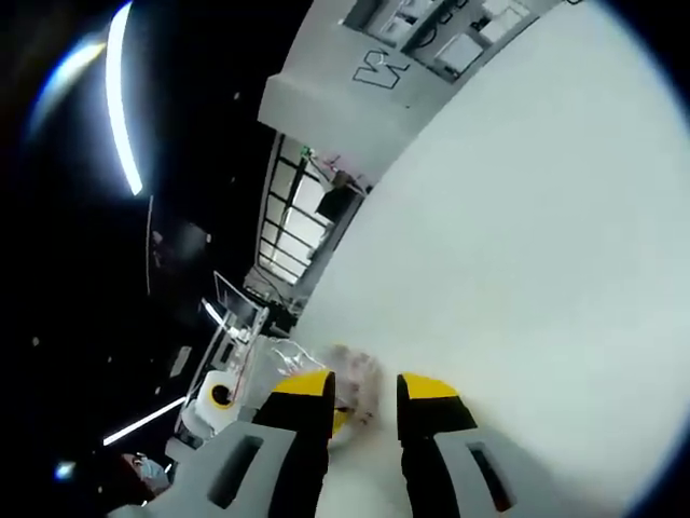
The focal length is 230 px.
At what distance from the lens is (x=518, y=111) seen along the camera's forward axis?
0.17 metres

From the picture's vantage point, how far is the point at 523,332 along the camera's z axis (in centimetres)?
8.2

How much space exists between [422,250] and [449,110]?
667 millimetres

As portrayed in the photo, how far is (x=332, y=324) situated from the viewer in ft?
1.31

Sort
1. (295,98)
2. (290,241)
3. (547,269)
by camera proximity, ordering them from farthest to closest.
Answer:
(290,241) > (295,98) > (547,269)

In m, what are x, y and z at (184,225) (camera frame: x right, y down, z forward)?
(-0.628, -0.160, 0.637)

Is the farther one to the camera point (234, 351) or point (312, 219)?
point (234, 351)

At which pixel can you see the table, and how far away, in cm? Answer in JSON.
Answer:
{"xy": [518, 236], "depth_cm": 11.6}

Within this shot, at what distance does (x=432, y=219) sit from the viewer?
0.839 ft

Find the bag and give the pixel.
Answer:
[354,365]

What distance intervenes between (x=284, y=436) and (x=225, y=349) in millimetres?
6582

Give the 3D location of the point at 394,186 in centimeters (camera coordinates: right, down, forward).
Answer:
(10.6, -25.1, 65.2)

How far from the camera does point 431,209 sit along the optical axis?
0.906 feet

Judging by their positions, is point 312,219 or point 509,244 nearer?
point 509,244

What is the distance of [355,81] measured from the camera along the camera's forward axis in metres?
1.98

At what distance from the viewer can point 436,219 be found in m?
0.25

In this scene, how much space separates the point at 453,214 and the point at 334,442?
24.8cm

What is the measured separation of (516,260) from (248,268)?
20.361 ft

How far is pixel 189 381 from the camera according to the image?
4.08 m
